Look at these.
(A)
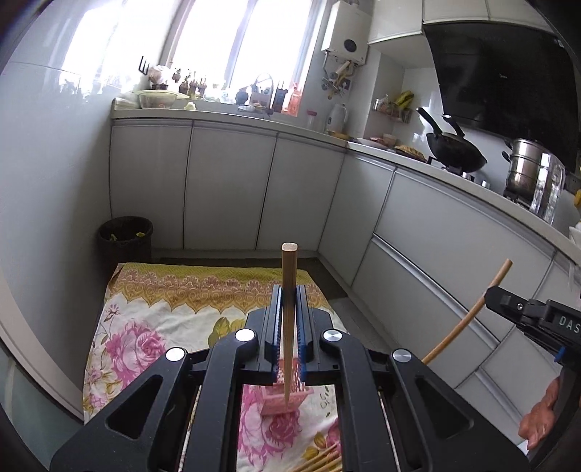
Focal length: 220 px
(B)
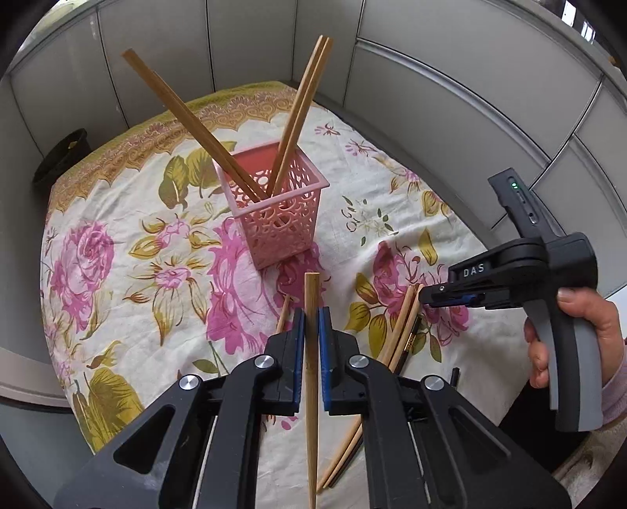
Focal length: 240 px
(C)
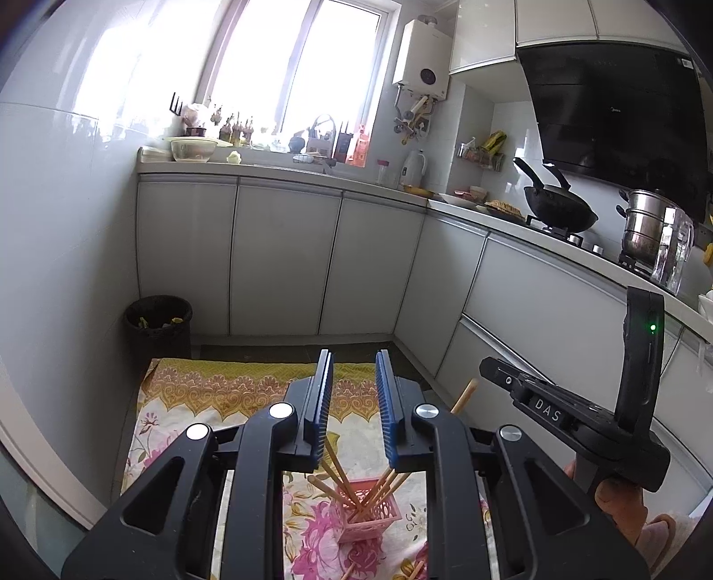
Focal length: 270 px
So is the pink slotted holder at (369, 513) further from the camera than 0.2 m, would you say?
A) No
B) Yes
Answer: B
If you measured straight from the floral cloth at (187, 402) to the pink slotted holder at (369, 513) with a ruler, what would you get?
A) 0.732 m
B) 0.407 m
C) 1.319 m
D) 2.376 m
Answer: B
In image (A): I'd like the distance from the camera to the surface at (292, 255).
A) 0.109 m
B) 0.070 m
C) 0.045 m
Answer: A
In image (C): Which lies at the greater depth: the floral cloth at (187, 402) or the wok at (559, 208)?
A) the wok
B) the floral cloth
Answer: A
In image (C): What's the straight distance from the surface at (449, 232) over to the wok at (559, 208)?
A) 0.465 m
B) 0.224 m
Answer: A
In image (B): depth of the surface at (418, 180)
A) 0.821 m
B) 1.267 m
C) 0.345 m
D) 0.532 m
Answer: C
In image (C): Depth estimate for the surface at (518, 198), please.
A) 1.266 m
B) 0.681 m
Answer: A
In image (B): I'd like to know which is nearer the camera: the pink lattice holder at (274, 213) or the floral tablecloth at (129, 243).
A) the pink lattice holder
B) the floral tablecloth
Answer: A
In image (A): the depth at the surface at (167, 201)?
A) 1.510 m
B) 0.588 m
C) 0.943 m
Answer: C
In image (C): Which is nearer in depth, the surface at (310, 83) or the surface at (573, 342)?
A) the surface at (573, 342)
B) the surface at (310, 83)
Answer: A
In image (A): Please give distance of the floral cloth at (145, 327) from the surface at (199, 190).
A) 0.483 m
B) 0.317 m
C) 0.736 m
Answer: C
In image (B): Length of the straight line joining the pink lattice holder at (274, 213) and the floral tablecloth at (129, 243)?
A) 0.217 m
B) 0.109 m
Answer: A
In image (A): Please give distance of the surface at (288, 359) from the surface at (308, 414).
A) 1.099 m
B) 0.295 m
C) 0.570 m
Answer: B
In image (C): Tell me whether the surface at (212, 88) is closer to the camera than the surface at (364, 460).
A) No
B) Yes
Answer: A
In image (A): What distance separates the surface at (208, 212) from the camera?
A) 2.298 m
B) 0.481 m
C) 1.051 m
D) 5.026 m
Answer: C
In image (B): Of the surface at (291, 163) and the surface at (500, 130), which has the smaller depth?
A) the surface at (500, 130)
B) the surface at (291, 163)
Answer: B
